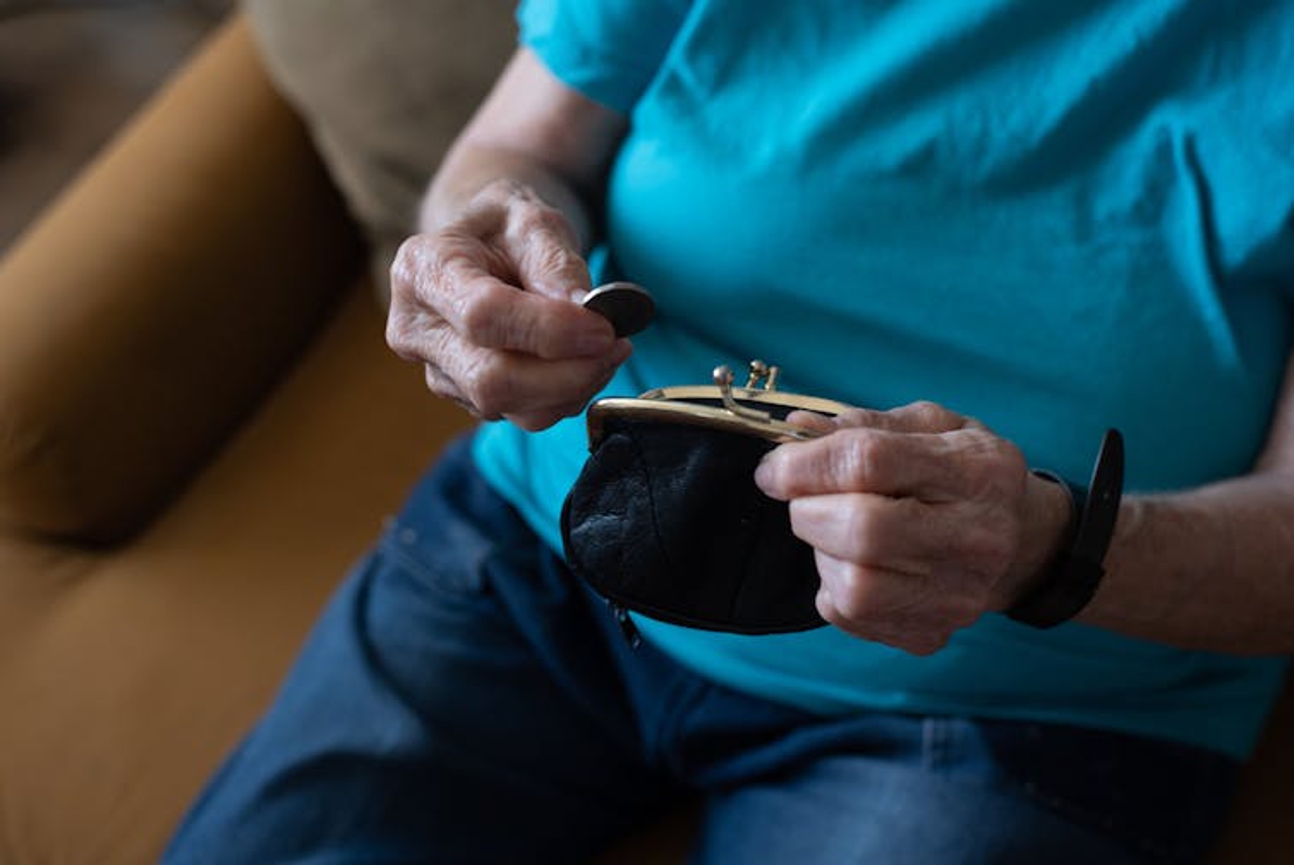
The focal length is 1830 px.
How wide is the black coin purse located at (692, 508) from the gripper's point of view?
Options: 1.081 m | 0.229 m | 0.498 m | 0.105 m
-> 0.105 m
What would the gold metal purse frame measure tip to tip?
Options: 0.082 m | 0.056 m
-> 0.082 m
